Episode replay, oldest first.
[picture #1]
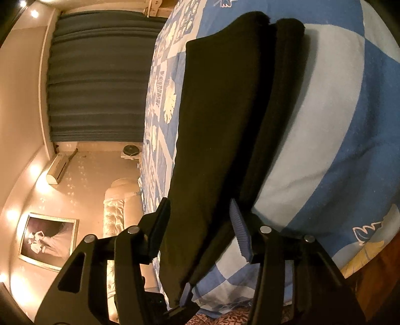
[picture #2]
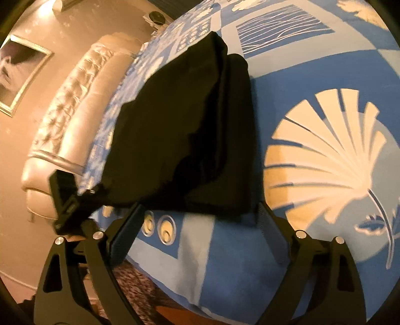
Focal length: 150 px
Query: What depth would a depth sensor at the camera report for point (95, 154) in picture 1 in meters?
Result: 2.81
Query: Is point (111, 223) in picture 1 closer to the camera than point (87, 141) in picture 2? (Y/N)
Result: N
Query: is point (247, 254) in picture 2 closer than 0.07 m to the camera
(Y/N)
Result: N
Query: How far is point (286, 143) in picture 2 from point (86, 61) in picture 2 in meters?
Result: 1.76
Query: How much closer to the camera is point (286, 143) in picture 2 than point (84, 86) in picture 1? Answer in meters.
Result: 1.93
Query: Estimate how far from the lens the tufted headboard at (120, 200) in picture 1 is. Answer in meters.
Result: 1.77
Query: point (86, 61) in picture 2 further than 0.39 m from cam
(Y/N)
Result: Y
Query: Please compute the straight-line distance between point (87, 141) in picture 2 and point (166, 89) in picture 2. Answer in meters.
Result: 1.09
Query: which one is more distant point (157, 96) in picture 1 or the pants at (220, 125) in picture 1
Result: point (157, 96) in picture 1
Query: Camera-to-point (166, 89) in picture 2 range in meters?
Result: 0.16
